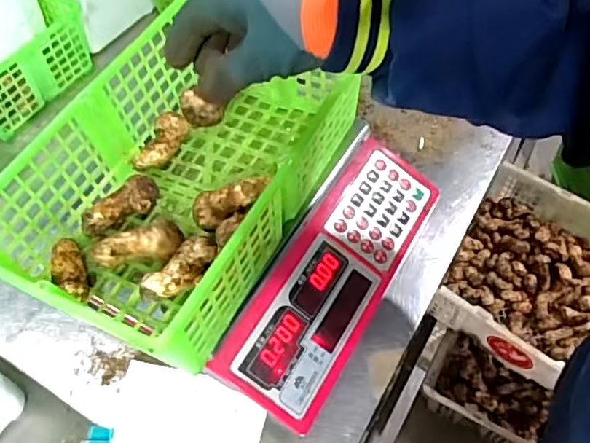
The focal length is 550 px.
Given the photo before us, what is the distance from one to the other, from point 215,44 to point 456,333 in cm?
94.3

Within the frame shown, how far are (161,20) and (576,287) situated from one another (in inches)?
37.73

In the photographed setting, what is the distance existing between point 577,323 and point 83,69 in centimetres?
101.2

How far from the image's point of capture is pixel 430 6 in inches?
12.27

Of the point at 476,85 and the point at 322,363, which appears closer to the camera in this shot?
the point at 476,85

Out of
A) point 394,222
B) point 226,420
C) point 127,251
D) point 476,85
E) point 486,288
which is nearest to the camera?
point 476,85

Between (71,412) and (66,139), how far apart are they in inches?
10.59

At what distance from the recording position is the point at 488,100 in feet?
1.145

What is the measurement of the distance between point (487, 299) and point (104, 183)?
865mm

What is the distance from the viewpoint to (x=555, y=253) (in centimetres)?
113.4

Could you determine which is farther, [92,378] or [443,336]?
[443,336]

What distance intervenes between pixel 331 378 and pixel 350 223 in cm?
15.6

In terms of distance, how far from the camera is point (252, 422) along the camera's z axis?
517 millimetres

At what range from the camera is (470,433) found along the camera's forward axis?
47.05 inches

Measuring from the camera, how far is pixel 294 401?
1.566 feet

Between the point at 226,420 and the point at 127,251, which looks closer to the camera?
the point at 127,251

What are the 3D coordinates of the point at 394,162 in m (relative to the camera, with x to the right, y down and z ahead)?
(0.109, -0.064, 0.601)

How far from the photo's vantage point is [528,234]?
3.851 feet

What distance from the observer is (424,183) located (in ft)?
1.996

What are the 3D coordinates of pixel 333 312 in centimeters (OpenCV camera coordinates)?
(3.7, 8.6, 52.0)

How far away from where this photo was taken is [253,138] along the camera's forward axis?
1.876 feet

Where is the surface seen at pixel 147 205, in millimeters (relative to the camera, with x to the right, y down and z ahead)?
(-137, -15, 508)

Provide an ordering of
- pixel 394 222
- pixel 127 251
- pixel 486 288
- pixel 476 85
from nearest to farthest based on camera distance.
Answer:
1. pixel 476 85
2. pixel 127 251
3. pixel 394 222
4. pixel 486 288
